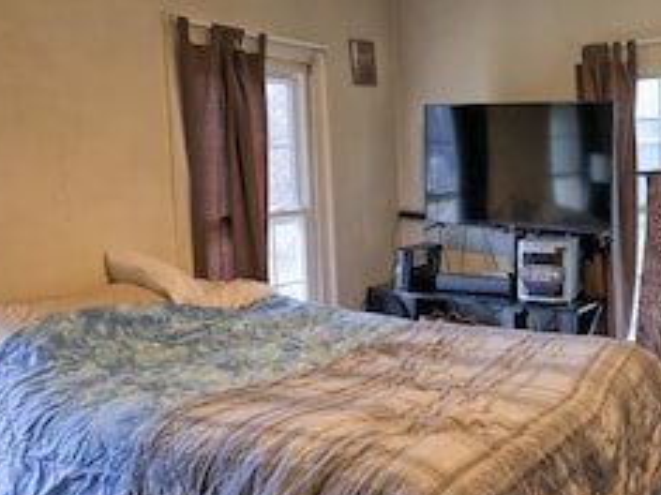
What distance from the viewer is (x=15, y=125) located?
309 cm

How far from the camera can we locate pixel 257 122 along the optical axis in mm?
3836

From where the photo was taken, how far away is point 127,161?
3418 millimetres

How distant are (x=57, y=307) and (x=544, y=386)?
1.76 meters

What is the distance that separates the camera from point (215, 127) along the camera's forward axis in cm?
368

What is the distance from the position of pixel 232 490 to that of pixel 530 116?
2754 mm

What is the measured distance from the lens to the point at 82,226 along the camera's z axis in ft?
10.8

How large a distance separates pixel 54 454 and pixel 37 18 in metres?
1.72

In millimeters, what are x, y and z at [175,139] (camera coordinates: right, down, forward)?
(-644, -489, 3584)

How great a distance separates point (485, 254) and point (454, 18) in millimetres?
1454

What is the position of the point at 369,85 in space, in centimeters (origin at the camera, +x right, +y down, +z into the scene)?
(27, -99, 461)

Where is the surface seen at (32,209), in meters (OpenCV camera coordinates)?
(-1.06, -0.15, 3.14)

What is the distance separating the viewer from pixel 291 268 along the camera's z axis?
432 centimetres

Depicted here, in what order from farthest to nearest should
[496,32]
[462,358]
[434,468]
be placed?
1. [496,32]
2. [462,358]
3. [434,468]

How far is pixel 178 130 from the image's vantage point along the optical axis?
359 cm

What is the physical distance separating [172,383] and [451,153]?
237 cm

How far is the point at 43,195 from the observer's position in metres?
3.17

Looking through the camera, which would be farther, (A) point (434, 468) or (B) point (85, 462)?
(B) point (85, 462)

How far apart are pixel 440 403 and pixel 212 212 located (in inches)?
74.3

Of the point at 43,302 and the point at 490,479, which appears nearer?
the point at 490,479

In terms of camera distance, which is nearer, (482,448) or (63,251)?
(482,448)

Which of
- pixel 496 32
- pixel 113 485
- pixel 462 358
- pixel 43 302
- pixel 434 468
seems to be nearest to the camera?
pixel 434 468

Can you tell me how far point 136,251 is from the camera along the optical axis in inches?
135
